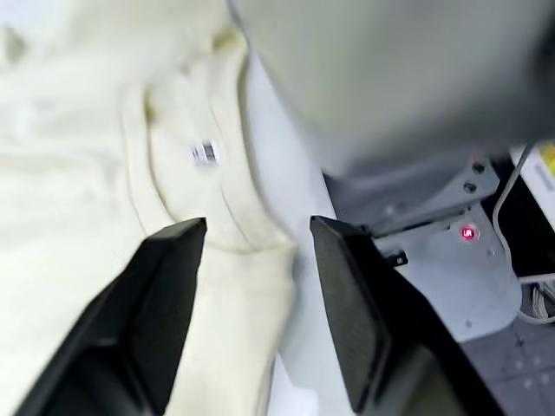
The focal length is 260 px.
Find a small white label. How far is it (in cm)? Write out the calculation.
Position in the image: (205, 153)
Edge pixels: (193, 155), (218, 153)
Apparent size = √((218 − 193)² + (155 − 153)²) = 25 px
Actual size ≈ 1.6 cm
Depth = focal length × actual size ÷ apparent size = 260 × 1.6 ÷ 25 = 16.6 cm
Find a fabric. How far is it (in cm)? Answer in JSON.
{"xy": [157, 106], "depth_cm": 18.0}
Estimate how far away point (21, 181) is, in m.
0.180
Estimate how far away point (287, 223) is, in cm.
14.2
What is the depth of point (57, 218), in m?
0.168
